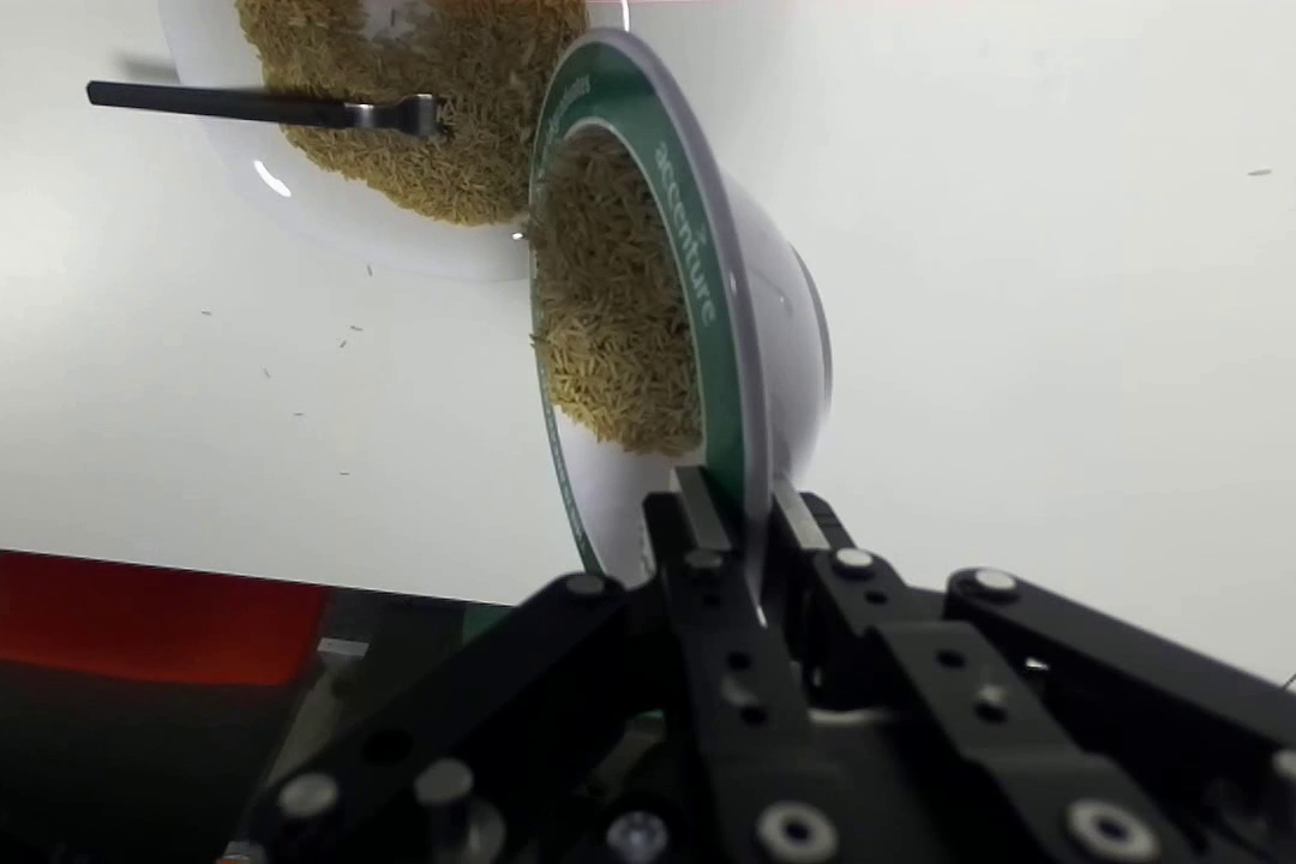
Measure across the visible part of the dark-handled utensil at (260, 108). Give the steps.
True size ≈ 15.7 cm
Opposite edges: (91, 102), (437, 116)
Size in the image = √((437 − 91)² + (116 − 102)²) = 346 px
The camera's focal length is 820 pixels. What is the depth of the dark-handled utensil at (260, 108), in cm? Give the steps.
Depth = focal length × true size / size in the image = 820 × 15.7 / 346 = 37.2 cm
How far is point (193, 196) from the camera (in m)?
0.471
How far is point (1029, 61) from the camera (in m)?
0.338
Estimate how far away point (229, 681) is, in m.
0.891
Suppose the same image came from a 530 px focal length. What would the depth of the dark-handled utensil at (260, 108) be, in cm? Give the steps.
Depth = focal length × true size / size in the image = 530 × 15.7 / 346 = 24.0 cm
